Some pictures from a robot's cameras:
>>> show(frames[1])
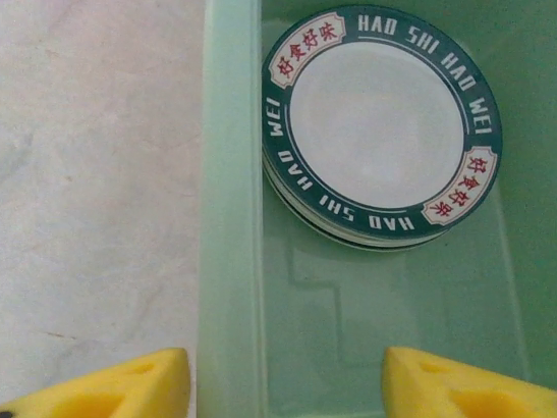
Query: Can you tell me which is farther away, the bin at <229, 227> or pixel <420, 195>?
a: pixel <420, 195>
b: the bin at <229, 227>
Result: a
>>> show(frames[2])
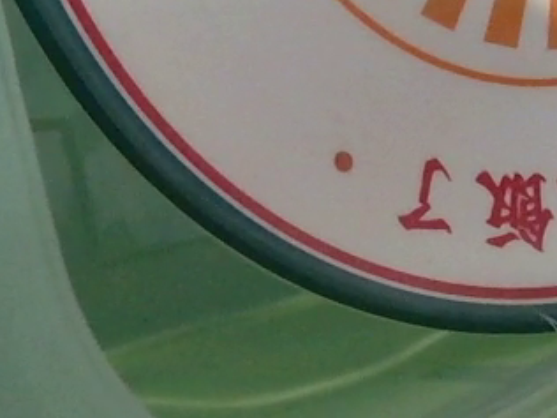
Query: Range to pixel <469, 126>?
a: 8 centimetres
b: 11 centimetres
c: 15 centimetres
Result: b
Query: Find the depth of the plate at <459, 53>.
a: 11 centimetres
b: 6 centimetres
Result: a
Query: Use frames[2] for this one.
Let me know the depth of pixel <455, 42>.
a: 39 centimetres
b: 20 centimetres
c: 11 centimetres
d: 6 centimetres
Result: c
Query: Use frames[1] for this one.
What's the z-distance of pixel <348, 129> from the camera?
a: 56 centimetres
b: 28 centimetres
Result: b
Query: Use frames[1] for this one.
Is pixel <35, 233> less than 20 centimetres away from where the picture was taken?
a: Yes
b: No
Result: b
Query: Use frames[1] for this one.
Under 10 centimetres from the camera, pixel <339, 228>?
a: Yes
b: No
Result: b
